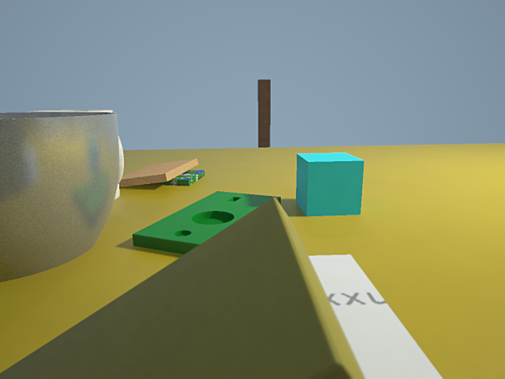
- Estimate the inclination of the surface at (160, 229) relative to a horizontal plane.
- around 0°
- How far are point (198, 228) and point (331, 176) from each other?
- around 128mm
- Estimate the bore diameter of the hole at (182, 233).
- around 13mm
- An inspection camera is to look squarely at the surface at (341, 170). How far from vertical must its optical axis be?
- around 90°
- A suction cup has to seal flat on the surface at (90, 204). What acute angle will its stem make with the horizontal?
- around 15°
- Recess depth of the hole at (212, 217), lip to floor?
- around 7mm
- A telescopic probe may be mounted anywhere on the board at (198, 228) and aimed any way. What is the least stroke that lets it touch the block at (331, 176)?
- around 18mm
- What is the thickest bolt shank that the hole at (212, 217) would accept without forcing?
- around 36mm
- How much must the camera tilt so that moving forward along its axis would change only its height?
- around 76°
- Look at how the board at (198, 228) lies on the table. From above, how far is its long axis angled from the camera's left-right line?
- around 69°
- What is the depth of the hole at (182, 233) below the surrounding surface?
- around 3mm
